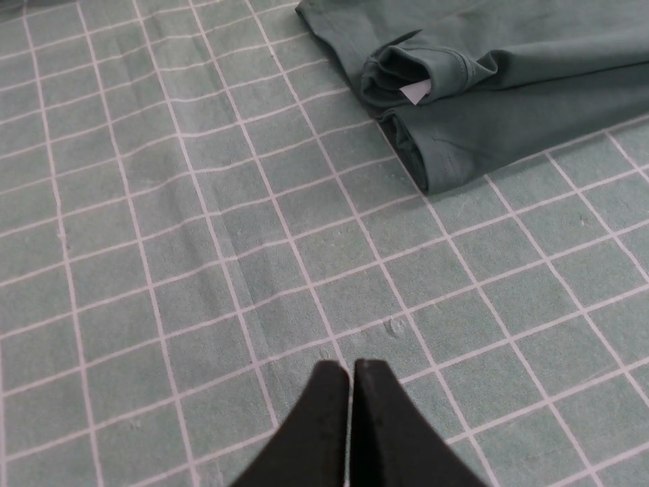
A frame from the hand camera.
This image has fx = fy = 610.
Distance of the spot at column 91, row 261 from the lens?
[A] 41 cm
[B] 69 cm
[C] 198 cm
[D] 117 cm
A
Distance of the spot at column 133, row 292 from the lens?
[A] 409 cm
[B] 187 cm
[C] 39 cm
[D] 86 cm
C
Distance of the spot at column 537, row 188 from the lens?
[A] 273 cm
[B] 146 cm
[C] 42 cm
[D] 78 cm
C
